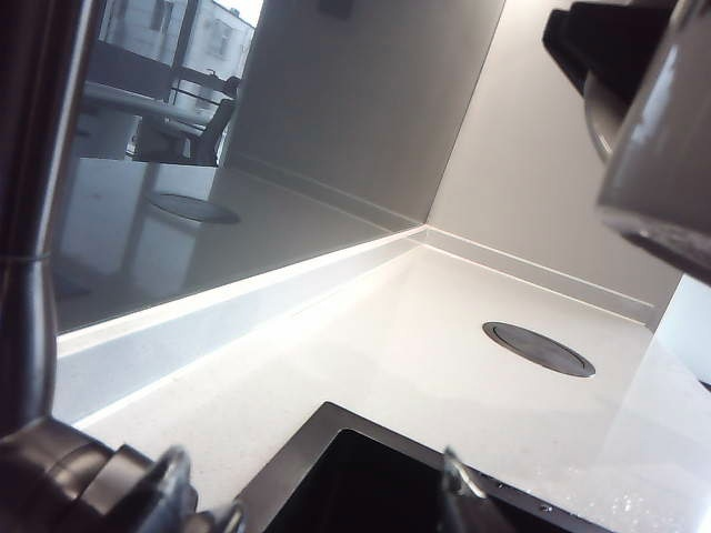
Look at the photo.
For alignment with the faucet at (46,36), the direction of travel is left.
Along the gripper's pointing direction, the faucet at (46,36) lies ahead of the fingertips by 0.10 meters.
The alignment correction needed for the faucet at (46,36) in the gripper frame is 0.09 meters left and 0.07 meters up.
